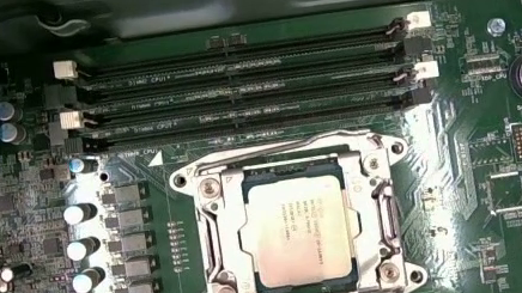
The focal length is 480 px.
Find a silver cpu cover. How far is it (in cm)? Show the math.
Position in the image: (297, 215)
Edge pixels: (201, 244), (397, 212)
Span in pixels = √((397 − 201)² + (244 − 212)²) = 199 px
Actual span ≈ 8.3 cm
Distance = focal length × actual span / span in pixels = 480 × 8.3 / 199 = 20.0 cm
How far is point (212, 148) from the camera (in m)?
0.20
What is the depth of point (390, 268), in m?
0.20
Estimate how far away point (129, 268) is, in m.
0.20
